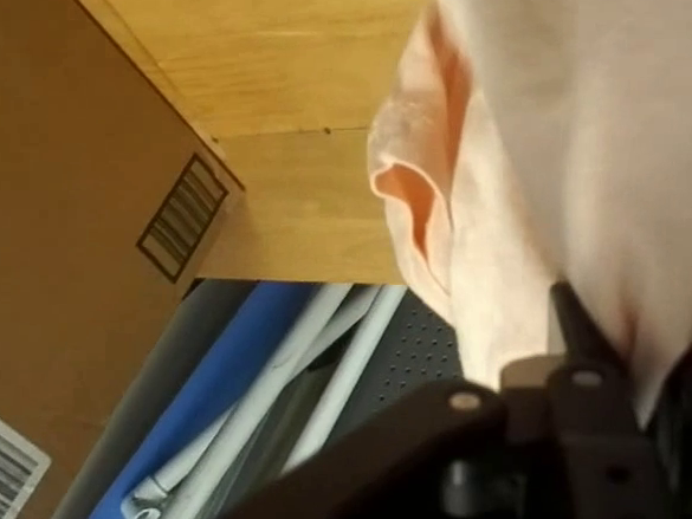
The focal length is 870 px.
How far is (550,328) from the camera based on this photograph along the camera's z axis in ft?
0.509

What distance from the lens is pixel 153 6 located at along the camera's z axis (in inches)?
18.81

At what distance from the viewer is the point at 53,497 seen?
18.48 inches

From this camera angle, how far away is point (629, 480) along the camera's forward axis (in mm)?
94

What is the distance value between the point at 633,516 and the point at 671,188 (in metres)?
0.070

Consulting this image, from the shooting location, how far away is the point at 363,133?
494mm

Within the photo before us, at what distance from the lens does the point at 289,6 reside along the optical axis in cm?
43.8

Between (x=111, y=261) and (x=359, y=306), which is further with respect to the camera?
(x=359, y=306)

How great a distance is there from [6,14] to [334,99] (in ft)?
0.558

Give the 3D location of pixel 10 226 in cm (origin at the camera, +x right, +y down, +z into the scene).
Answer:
(-16.6, -1.7, 45.6)

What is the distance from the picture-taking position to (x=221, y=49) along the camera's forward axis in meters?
0.484

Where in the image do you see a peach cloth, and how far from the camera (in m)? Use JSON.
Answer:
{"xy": [613, 88], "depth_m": 0.144}

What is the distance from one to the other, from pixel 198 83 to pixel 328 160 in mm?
87

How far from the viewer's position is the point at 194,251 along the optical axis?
0.550 metres

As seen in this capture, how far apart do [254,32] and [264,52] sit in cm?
1.3

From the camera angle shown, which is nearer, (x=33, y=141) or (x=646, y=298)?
(x=646, y=298)

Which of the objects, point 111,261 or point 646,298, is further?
point 111,261

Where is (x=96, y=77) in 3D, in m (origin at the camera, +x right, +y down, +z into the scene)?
(-0.137, -0.102, 0.500)
